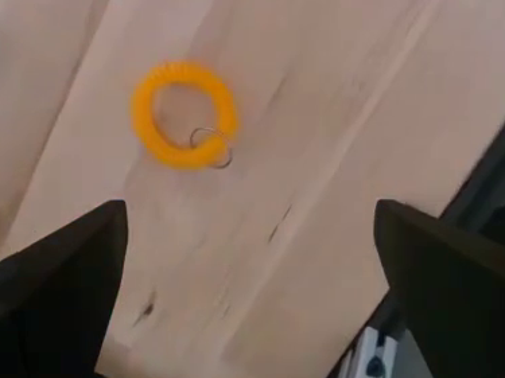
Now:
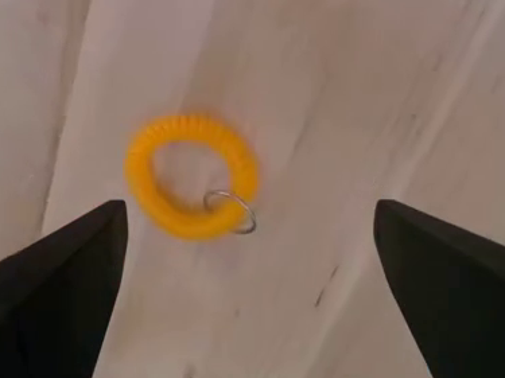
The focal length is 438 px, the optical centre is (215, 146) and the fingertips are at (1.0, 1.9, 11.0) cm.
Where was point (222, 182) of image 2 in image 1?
[209, 121]
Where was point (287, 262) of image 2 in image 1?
[251, 198]
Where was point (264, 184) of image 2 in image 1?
[243, 128]
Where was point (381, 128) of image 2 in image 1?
[337, 90]
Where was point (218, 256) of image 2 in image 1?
[195, 186]
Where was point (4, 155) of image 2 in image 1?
[25, 78]
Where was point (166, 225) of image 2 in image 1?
[156, 152]
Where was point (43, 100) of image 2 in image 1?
[70, 36]
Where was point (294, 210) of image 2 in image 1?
[263, 152]
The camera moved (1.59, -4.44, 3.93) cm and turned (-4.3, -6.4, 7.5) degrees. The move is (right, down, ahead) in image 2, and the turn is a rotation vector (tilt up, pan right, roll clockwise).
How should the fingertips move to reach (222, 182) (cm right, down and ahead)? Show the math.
Same point in image 1: (209, 121)
Lens distortion: small
Corrected for the turn = (209, 121) rotated by (4.3, 6.4, -7.5) degrees = (253, 85)
Shift in y = 85 − 182 = -97 px
Pixels from centre = 85 − 146 = -61 px
Depth = (focal length × move down − pixels from centre × move ahead) / shift = (438 × (-4.44) − (-61) × 3.93) / (-97) = (-1944.72 − (-239.73)) / (-97) = -1704.99 / (-97) = 17.6 cm
Right of the camera = (x − centre x) × depth / focal length = (222 − 215) × 17.6 / 438 = 0.3 cm
Down from the camera = (y − centre y) × depth / focal length = (182 − 146) × 17.6 / 438 = 1.4 cm
Offset = (right, down, depth) − fingertips = (0.3, 1.4, 17.6) − (1.0, 1.9, 11.0) = (-0.7, -0.5, 6.6) cm
If I closed now, would that point be between the fingertips? no
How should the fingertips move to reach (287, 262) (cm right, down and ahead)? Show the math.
Same point in image 1: (251, 198)
Lens distortion: small
Corrected for the turn = (251, 198) rotated by (4.3, 6.4, -7.5) degrees = (305, 157)
Shift in y = 157 − 262 = -105 px
Pixels from centre = 157 − 146 = 11 px
Depth = (focal length × move down − pixels from centre × move ahead) / shift = (438 × (-4.44) − 11 × 3.93) / (-105) = (-1944.72 − 43.23) / (-105) = -1987.95 / (-105) = 18.9 cm
Right of the camera = (x − centre x) × depth / focal length = (287 − 215) × 18.9 / 438 = 3.1 cm
Down from the camera = (y − centre y) × depth / focal length = (262 − 146) × 18.9 / 438 = 5.0 cm
Offset = (right, down, depth) − fingertips = (3.1, 5.0, 18.9) − (1.0, 1.9, 11.0) = (2.1, 3.1, 7.9) cm
If I closed now, would that point be between the fingertips? no
